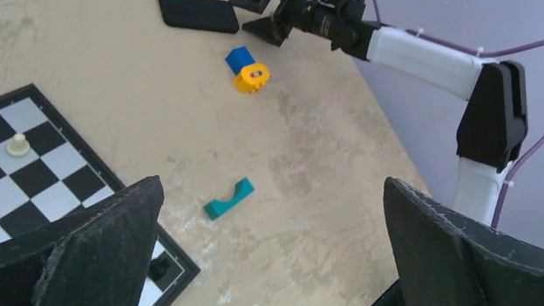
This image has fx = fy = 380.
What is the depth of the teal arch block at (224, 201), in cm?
55.9
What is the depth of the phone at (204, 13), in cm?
74.0
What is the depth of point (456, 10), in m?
0.777
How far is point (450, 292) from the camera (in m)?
0.086
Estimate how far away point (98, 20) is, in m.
0.580
